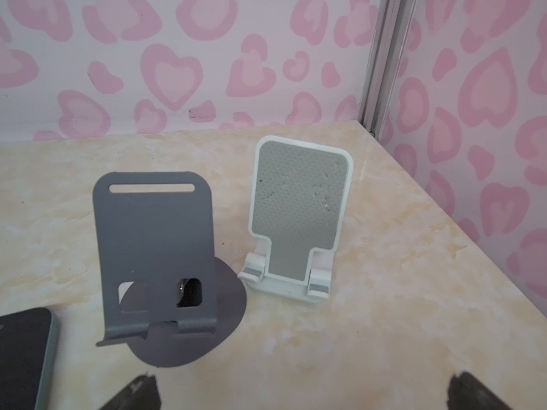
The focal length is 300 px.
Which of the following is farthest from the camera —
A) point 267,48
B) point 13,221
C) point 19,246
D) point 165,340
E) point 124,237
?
point 267,48

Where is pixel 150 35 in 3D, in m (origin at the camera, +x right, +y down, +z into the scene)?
(-0.144, -0.187, 0.382)

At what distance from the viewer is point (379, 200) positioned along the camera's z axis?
31.8cm

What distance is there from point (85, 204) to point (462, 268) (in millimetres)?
351

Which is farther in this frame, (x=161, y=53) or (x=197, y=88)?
(x=197, y=88)

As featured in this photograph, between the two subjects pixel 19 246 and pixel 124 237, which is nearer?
pixel 124 237

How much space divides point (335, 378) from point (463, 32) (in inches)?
14.51

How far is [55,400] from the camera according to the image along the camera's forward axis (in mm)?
176

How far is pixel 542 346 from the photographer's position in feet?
0.639

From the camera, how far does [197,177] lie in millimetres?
164

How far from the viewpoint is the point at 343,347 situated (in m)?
0.196

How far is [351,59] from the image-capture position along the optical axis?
44.8 cm

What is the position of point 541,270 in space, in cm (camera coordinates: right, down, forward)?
(26.4, 6.0, 26.8)

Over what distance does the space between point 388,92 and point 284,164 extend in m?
0.340

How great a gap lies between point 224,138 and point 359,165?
178 millimetres

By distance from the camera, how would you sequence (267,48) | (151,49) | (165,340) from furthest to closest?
1. (267,48)
2. (151,49)
3. (165,340)

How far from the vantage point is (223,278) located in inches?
9.29

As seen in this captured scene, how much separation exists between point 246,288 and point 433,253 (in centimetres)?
17.1

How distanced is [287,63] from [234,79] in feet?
0.255

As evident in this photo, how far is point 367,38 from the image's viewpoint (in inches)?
17.18

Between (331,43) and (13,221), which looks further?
(331,43)

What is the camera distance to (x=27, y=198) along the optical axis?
1.005 feet

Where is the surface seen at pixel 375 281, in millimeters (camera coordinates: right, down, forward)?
(84, 59, 237)
